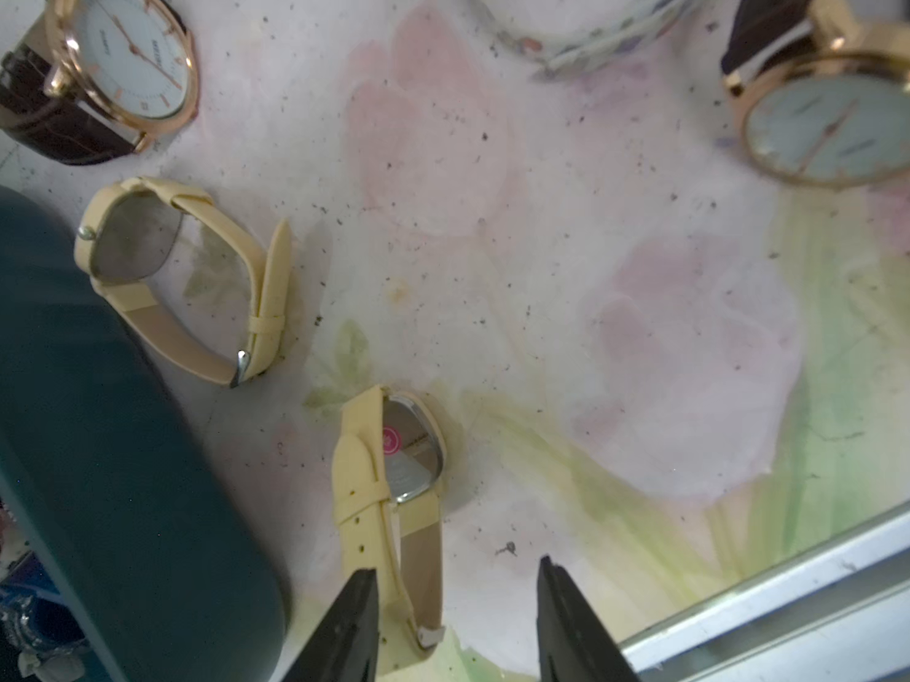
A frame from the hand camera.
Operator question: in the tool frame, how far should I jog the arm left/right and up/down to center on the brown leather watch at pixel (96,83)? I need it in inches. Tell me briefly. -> It's 4.2 inches to the left and 4.0 inches up.
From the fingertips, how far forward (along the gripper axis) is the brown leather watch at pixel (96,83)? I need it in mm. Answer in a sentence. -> The forward distance from the fingertips along the gripper's pointing direction to the brown leather watch at pixel (96,83) is 81 millimetres.
